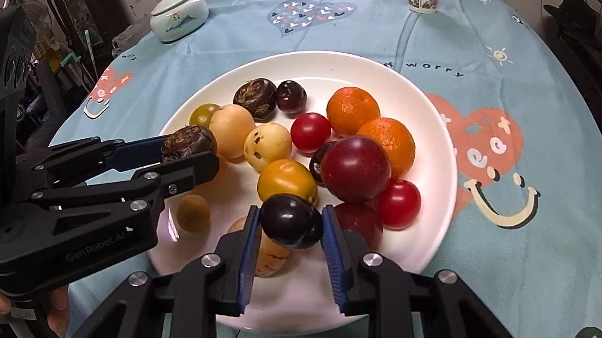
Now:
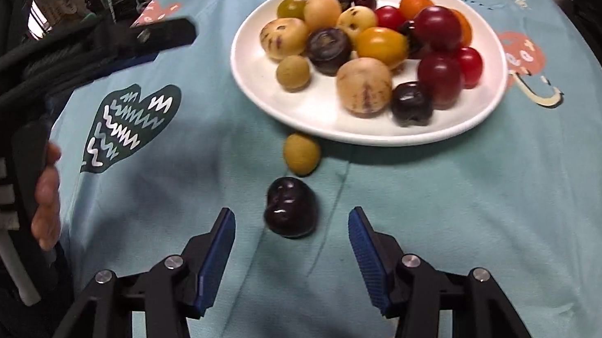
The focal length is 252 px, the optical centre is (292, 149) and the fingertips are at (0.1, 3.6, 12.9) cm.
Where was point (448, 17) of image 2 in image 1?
[366, 157]
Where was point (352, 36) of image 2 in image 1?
[258, 167]
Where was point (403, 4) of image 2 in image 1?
[330, 108]
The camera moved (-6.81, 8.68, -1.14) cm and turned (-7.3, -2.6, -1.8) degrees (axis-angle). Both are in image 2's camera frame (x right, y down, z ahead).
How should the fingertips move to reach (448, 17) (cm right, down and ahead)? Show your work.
Match in image 1: (366, 157)
Lens distortion: too large to triangulate
Depth: about 13.9 cm
Right of the camera: about 11.4 cm
Down from the camera: about -9.7 cm
From the fingertips = (right, down, depth) - fingertips = (11.4, -9.7, 13.9) - (0.1, 3.6, 12.9) = (11.3, -13.3, 1.0) cm
If I closed now, would that point be between the fingertips? no
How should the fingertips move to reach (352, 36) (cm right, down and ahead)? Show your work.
Match in image 1: (258, 167)
Lens distortion: too large to triangulate
Depth: about 20.1 cm
Right of the camera: about 5.3 cm
Down from the camera: about -10.0 cm
From the fingertips = (right, down, depth) - fingertips = (5.3, -10.0, 20.1) - (0.1, 3.6, 12.9) = (5.2, -13.6, 7.2) cm
If I closed now, would that point be between the fingertips? no
